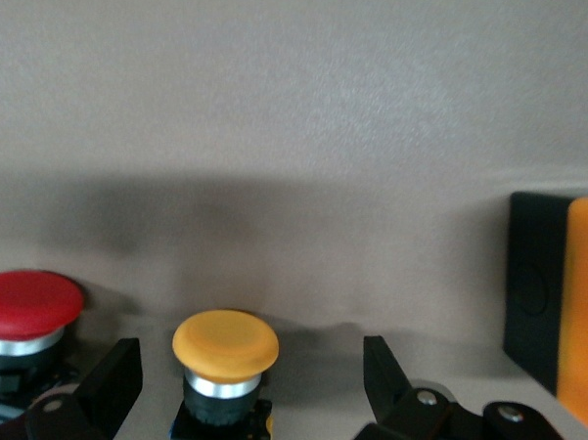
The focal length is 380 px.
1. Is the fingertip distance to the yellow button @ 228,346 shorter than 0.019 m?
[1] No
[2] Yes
1
